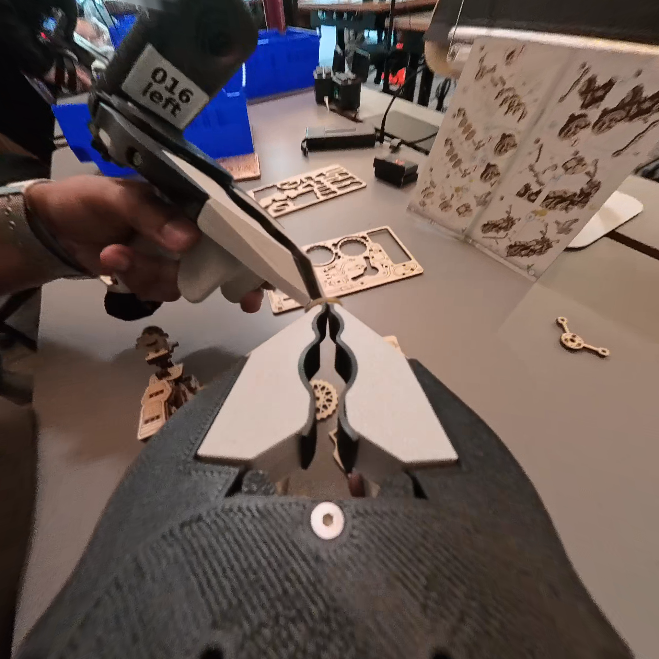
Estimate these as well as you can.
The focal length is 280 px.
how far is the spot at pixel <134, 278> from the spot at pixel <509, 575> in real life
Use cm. Straight line: 21 centimetres.
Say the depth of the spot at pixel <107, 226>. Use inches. I'd estimate 6 inches.
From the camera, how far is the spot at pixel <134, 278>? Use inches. It's about 7 inches away.
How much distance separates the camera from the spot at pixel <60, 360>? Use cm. The spot at pixel <60, 360> sits about 25 centimetres away.
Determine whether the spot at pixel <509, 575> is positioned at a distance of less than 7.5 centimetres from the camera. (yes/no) yes
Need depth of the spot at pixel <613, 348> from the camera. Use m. About 0.23 metres from the camera.
